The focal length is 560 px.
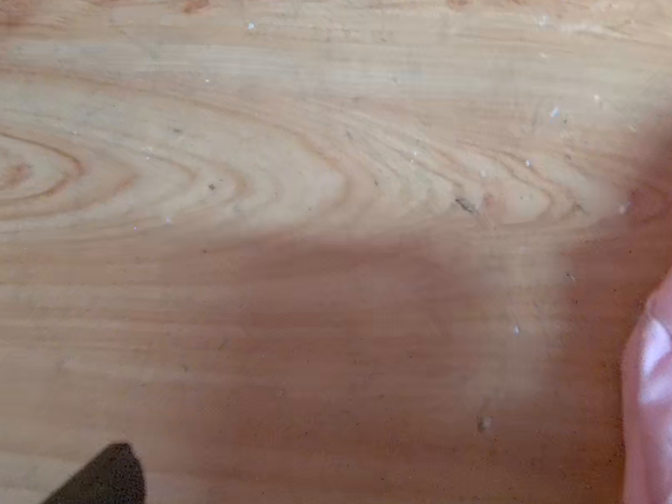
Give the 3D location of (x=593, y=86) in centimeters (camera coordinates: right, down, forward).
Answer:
(8.9, -5.3, 17.8)

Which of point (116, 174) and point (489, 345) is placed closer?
point (489, 345)

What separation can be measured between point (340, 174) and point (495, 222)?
0.05 m

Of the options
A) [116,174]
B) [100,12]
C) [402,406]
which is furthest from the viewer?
[100,12]

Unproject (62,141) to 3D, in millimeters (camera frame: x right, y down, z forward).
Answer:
(-88, -36, 196)

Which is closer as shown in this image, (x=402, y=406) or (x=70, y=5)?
(x=402, y=406)

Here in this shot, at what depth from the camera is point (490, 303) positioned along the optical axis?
0.16 m

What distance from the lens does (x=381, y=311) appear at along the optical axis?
6.57 inches

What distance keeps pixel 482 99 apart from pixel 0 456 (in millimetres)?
167

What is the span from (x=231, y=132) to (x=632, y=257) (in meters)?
0.13

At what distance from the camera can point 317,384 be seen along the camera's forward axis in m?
0.16

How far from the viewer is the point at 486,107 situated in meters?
0.18

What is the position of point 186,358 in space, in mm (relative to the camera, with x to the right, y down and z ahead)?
(-40, 26, 171)

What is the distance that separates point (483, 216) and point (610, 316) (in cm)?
4.5

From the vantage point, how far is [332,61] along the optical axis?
0.19 metres

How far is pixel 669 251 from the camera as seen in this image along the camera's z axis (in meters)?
0.16

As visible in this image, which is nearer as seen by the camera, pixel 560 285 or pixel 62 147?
pixel 560 285

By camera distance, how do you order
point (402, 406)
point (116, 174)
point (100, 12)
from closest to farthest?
1. point (402, 406)
2. point (116, 174)
3. point (100, 12)

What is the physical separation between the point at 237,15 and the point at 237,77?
26 mm

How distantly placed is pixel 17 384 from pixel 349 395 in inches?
3.60

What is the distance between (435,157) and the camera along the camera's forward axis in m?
0.18

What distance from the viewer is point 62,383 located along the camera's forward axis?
0.569 feet

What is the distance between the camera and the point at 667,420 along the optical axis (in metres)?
0.12
